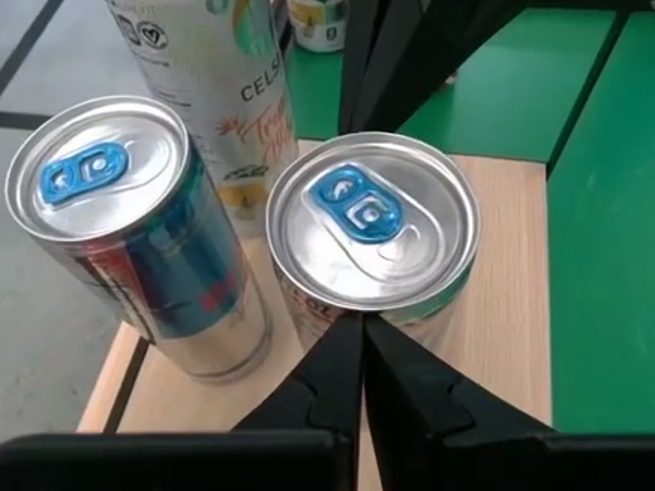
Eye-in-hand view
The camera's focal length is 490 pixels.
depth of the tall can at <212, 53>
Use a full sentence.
The camera's distance to the tall can at <212, 53> comes out to 169 millimetres.

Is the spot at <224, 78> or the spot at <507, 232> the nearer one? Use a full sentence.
Looking at the spot at <224, 78> and the spot at <507, 232>, the camera sits closer to the spot at <224, 78>.

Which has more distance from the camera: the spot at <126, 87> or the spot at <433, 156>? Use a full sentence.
Looking at the spot at <433, 156> and the spot at <126, 87>, the one further back is the spot at <126, 87>.

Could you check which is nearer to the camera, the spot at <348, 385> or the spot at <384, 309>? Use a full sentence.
Of the spot at <384, 309> and the spot at <348, 385>, the one nearer the lens is the spot at <348, 385>.

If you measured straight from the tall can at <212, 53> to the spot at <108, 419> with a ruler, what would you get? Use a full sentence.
Measured point to point, the tall can at <212, 53> and the spot at <108, 419> are 181 millimetres apart.

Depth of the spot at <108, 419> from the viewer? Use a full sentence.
The spot at <108, 419> appears at a camera distance of 235 millimetres.

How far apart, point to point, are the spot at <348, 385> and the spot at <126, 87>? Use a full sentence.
The distance from the spot at <348, 385> to the spot at <126, 87> is 1657 millimetres.

